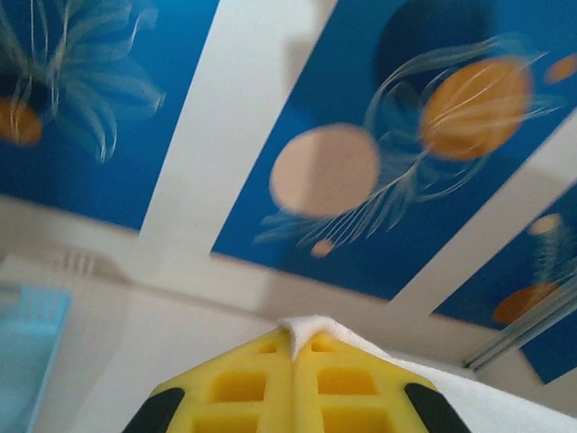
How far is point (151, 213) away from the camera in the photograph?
57.0cm

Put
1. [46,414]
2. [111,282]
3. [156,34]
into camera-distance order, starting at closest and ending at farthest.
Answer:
[156,34], [46,414], [111,282]

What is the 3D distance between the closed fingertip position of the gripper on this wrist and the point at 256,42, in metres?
0.422

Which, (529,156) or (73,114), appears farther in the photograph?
(529,156)

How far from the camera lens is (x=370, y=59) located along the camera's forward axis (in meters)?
0.459

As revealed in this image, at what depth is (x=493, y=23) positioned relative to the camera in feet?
1.470

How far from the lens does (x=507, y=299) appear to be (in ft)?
2.719

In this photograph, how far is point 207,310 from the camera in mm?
696

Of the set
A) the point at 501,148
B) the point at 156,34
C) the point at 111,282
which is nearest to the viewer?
the point at 156,34

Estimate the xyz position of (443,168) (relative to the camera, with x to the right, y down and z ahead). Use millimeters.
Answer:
(252, -78, 579)

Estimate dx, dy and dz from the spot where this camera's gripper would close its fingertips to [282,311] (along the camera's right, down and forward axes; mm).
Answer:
(-15, 170, 666)

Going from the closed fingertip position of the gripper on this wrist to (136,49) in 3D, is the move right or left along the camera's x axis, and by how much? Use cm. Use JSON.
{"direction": "left", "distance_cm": 18.4}

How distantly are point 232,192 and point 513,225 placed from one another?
0.538 m

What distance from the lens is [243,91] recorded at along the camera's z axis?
46.7 cm

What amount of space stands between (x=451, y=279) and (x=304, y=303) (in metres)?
0.320

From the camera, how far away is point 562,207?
66.4 centimetres

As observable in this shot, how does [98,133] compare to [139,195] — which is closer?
[98,133]

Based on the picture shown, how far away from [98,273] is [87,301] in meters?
0.059

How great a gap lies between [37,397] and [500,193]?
75.1 centimetres

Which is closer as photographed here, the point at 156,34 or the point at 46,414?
the point at 156,34

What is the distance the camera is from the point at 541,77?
1.641 feet

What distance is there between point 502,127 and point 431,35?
0.654 feet

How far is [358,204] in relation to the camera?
0.604 metres

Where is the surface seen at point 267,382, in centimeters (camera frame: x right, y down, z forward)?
(-0.4, 3.2, 6.8)

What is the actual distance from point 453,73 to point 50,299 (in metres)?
0.645

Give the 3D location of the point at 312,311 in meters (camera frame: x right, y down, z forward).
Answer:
(0.051, 0.208, 0.771)

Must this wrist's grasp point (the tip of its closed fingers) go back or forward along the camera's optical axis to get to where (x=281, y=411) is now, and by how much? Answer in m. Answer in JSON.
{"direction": "back", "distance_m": 0.036}
